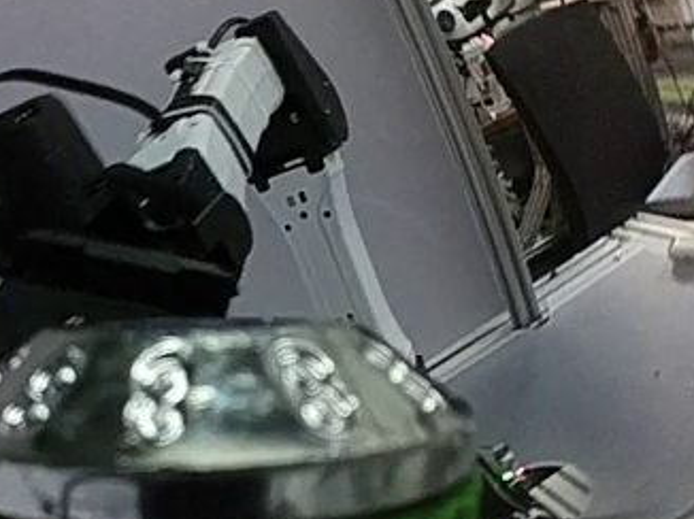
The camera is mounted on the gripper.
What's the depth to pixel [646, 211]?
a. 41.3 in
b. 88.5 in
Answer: a. 41.3 in
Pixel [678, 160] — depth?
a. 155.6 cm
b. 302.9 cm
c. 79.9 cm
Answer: a. 155.6 cm
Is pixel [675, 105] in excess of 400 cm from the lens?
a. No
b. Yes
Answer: a. No
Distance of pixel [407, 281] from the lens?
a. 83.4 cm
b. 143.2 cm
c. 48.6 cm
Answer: a. 83.4 cm
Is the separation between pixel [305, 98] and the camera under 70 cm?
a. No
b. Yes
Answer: b. Yes
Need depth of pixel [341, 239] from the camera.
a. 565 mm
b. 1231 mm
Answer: a. 565 mm
